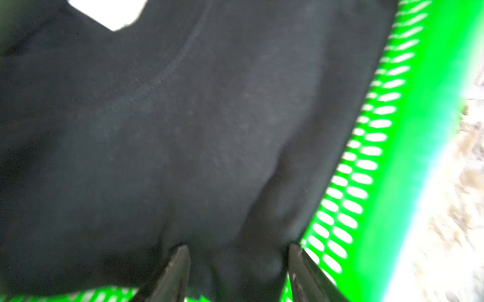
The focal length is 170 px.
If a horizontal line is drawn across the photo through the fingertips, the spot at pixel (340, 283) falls below it.
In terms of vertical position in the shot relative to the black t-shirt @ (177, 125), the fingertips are further down.
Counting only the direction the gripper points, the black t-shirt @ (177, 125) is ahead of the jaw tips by 0.030 m.
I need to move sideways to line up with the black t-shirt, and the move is 0.035 m to the left.
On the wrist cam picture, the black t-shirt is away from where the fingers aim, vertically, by 0.059 m up.
